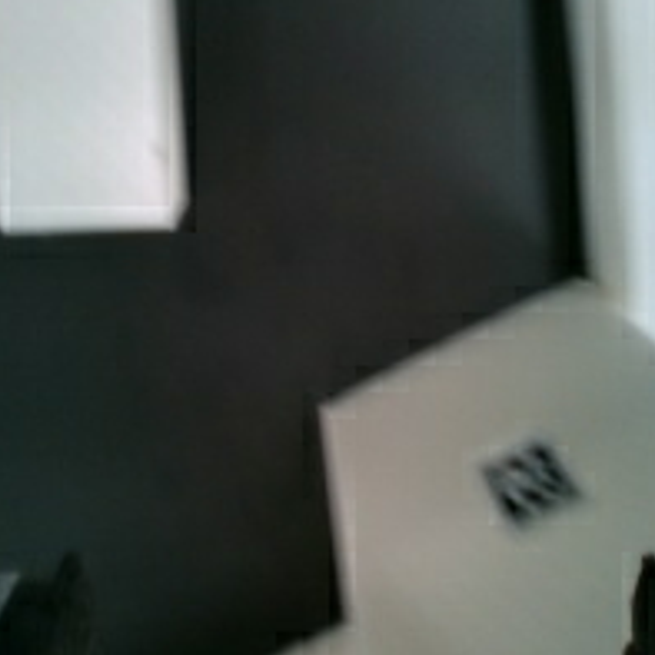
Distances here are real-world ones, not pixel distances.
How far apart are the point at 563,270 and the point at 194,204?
0.15 meters

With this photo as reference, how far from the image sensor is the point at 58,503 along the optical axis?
8.91 inches

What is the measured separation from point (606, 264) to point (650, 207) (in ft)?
0.07

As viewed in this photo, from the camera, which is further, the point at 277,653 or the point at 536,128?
the point at 277,653

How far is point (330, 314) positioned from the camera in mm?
220

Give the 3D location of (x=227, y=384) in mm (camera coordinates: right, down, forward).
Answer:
(-42, 13, 222)

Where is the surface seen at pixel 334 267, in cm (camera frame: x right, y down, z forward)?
(0.3, -1.4, 21.6)

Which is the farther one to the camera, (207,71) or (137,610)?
(137,610)

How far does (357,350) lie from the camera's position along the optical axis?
0.732 feet

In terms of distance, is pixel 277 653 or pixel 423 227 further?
pixel 277 653

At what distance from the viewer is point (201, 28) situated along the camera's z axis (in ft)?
0.65

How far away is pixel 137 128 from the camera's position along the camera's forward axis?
0.17m

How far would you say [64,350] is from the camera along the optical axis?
0.21 m

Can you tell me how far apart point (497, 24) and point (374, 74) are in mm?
49

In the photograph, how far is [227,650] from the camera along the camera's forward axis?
245 millimetres

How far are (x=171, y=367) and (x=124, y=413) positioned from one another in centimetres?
2.3

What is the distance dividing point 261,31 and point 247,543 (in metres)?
0.12

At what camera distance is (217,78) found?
20.1cm

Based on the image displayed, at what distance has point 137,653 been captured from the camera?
0.24 metres

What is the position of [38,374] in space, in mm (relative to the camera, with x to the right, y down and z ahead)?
(-118, 11, 216)

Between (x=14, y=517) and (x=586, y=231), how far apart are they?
0.25 metres
